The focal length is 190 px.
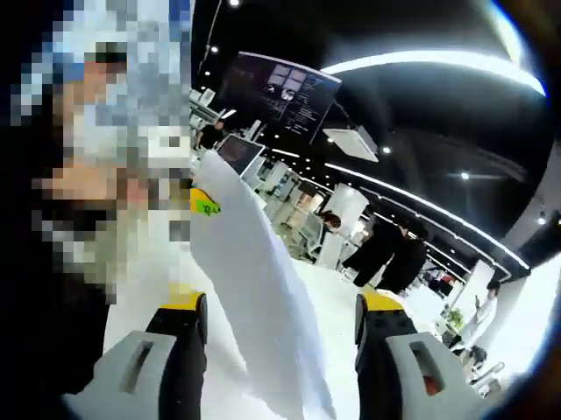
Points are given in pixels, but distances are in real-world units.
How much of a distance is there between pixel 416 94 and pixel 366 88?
742 millimetres

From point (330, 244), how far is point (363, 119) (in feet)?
7.70

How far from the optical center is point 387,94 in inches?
70.71

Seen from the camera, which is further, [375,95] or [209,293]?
[375,95]

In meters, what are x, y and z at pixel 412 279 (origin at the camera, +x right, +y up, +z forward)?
(1.802, -0.912, 1.952)

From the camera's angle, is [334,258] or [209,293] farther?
[334,258]

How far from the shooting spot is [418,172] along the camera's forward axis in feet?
9.45

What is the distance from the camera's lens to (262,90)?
0.74 metres

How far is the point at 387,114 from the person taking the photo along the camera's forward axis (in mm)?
2163

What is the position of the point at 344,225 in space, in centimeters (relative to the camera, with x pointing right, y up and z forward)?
(230.4, -43.4, 641.6)

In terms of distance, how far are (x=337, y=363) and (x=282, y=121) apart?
35.88 inches

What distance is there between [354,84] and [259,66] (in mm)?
2037

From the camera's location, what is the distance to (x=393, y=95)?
68.67 inches

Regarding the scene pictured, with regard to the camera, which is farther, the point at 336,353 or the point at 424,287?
the point at 424,287

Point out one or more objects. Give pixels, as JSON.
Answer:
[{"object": "papers", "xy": [254, 280]}]

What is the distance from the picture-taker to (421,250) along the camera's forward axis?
1985 mm

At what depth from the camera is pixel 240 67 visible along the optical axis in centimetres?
74.3

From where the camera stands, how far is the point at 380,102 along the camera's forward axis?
2.03 m
